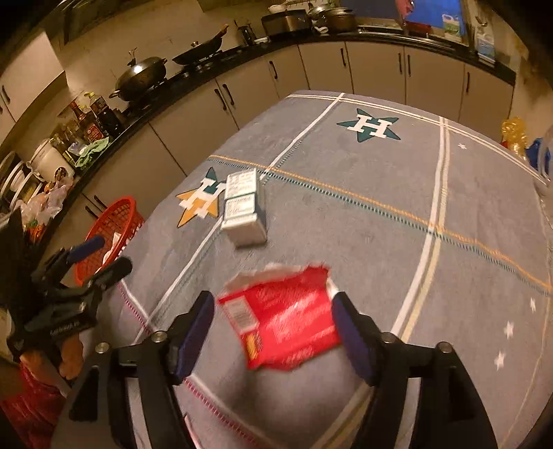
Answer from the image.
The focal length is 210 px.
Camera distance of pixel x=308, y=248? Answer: 19.3 cm
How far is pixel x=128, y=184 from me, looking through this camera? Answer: 70.5 cm
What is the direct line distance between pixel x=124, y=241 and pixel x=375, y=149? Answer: 39.6 cm
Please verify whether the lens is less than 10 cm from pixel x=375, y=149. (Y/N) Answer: N
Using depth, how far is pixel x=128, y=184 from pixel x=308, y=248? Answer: 84.3 cm
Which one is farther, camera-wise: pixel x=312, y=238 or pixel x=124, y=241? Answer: pixel x=124, y=241
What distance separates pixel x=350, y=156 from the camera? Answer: 24.4 cm
